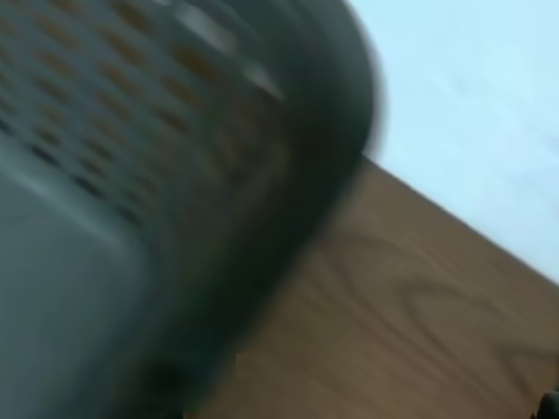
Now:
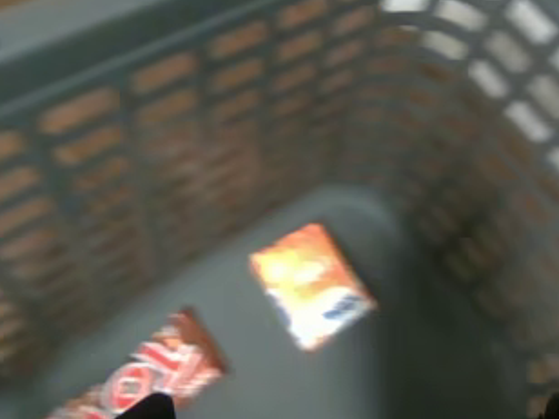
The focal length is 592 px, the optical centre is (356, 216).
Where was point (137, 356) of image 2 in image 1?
out of view
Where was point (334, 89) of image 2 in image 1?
out of view
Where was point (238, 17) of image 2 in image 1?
out of view
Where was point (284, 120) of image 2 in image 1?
out of view
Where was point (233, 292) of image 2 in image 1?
out of view
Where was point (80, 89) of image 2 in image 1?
out of view
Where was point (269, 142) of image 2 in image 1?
out of view
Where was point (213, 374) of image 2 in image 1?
out of view
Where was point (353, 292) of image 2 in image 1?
out of view
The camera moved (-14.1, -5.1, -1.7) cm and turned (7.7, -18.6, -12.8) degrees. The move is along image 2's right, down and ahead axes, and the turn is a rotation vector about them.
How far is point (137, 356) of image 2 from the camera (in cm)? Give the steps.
Match in image 1: out of view, so can't triangulate
Depth by eye ≈ 36.5 cm
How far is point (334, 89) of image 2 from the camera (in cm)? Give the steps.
Match in image 1: out of view, so can't triangulate
Depth by eye ≈ 34.3 cm
